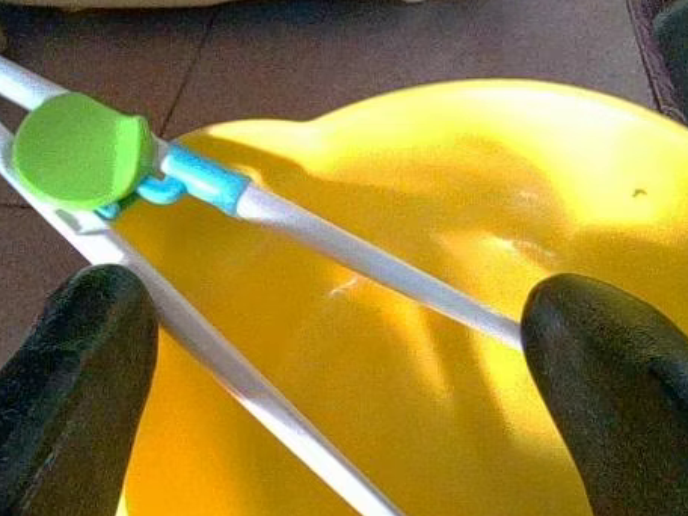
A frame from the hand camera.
Of the yellow bowl near (459, 379) and the chopsticks near (279, 221), which sits deeper in the scene?
the yellow bowl

whether the surface at (356, 359) is farther from the viewer than the surface at (626, 382)
Answer yes or no.
yes

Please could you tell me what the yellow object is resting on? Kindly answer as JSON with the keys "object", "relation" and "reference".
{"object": "yellow bowl", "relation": "on", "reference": "tiled floor"}

If you stretched a string from the yellow bowl near (459, 379) straight to the surface at (356, 359), how long would it be?
about 2.6 cm

What's the depth to the surface at (424, 453)?
about 14.1 cm

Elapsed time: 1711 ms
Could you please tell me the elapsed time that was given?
1711 ms

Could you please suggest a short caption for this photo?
Training chopsticks over a yellow bowl

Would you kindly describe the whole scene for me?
A pair of white training chopsticks, joined by a green and light blue connector, lies across a bright yellow bowl on a tiled floor. Two dark gripper fingers reach in from the lower left and right. Strong light falls across the bowl, leaving bright patches and shadows inside it.

